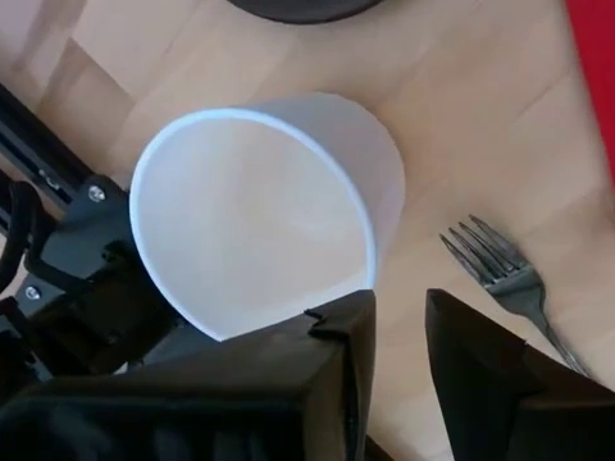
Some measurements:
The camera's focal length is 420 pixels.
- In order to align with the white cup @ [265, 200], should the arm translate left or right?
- Left.
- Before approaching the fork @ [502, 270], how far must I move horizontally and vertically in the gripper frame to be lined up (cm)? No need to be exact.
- Right by 7 cm, down by 4 cm.
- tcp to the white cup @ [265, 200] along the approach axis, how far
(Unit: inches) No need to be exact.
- 3 in.
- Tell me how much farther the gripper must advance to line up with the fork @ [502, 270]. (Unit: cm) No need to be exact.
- 10 cm.
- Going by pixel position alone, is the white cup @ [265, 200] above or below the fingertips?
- Above.
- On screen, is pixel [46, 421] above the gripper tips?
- No.
